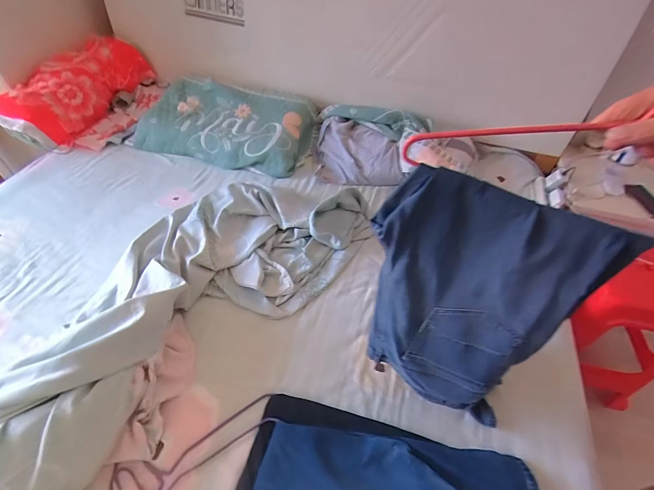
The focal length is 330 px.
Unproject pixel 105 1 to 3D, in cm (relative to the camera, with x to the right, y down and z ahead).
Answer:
(-85.4, -93.7, 128.9)

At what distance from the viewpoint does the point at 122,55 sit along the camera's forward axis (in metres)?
1.27

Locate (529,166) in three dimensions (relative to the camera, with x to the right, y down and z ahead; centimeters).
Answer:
(70.4, -27.2, 116.4)

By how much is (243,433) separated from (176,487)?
0.435ft

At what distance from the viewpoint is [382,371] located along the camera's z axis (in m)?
0.74

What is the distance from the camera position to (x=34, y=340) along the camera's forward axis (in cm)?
73.9

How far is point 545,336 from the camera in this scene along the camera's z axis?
0.47m

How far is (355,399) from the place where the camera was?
0.69 metres

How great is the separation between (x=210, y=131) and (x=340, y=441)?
99.9 centimetres

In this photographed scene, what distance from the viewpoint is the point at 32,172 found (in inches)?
42.66

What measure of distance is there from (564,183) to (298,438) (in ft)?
3.59

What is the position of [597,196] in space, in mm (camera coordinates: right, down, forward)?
(839, -150, 1038)

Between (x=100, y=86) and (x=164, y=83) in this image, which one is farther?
(x=164, y=83)

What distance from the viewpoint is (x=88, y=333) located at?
60.1cm

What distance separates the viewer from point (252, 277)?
0.84m

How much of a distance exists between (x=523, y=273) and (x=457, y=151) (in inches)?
31.35

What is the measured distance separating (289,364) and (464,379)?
364 mm

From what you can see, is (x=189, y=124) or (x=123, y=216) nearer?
(x=123, y=216)

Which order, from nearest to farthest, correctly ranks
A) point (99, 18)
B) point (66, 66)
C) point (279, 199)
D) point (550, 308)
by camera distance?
point (550, 308) → point (279, 199) → point (66, 66) → point (99, 18)

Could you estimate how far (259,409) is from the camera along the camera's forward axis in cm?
66.0

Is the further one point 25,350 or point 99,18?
point 99,18

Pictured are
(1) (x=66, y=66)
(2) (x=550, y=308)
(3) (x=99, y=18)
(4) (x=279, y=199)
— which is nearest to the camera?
(2) (x=550, y=308)

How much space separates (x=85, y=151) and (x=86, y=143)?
0.161 ft
